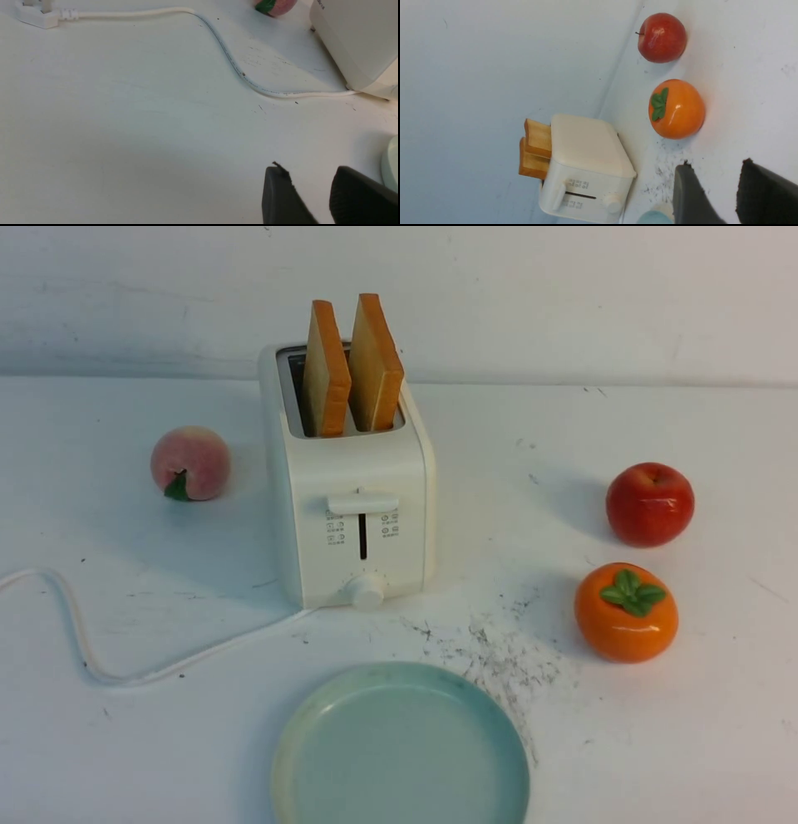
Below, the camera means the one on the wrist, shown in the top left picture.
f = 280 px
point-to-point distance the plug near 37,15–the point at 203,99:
16.7cm
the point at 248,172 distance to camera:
24.1cm
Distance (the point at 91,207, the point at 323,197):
20.2cm
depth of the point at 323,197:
26.2cm
